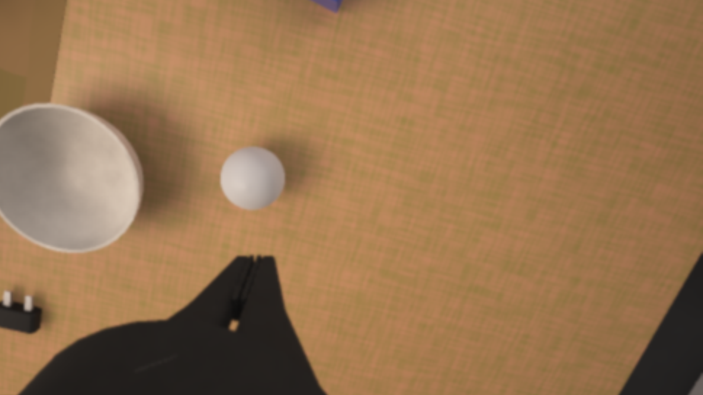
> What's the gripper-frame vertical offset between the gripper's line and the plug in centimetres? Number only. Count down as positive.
+18.1
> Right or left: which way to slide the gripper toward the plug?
left
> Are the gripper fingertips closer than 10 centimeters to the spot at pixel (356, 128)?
No
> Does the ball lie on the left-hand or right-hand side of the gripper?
left
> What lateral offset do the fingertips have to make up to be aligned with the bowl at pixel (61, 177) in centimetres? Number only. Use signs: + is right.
-23.3
